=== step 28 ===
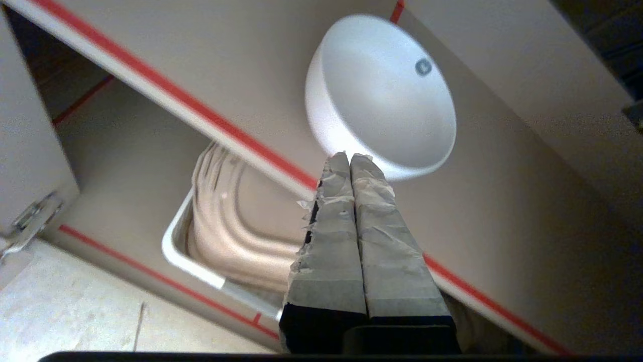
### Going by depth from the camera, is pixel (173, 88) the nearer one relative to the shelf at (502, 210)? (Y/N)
Y

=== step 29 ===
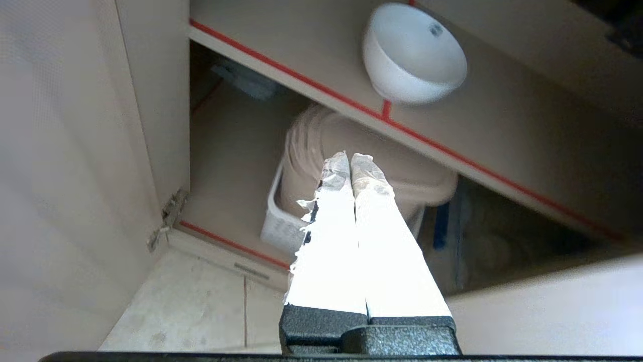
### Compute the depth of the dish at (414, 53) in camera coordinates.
approx. 39.7 cm

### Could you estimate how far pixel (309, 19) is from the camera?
approx. 39.8 cm

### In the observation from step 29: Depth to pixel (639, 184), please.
approx. 49.4 cm

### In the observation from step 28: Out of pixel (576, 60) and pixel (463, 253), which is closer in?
pixel (463, 253)

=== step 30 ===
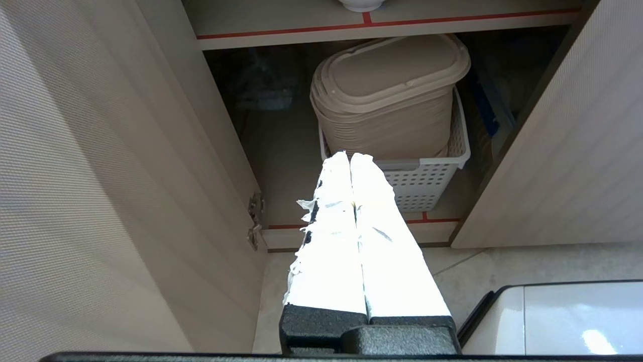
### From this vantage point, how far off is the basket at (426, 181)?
approx. 62.2 cm

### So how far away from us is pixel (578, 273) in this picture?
approx. 70.6 cm

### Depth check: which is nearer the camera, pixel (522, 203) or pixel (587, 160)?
pixel (587, 160)

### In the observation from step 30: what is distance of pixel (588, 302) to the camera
approx. 42.1 cm

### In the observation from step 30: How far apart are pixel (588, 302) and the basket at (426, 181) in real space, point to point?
approx. 29.7 cm

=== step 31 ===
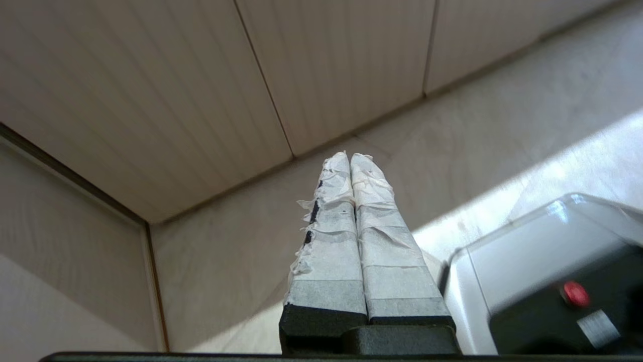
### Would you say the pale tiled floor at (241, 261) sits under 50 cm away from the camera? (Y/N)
N

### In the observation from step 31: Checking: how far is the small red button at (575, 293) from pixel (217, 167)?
approx. 74.4 cm

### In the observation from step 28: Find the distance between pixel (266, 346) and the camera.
approx. 58.2 cm

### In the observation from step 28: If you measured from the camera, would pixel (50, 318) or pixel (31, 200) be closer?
pixel (31, 200)

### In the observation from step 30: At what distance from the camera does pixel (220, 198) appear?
approx. 48.9 cm

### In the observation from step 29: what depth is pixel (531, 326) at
approx. 41.3 cm

